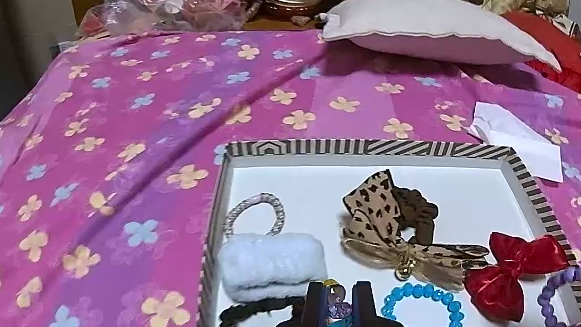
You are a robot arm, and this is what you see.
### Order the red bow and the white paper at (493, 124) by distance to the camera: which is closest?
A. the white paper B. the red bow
B

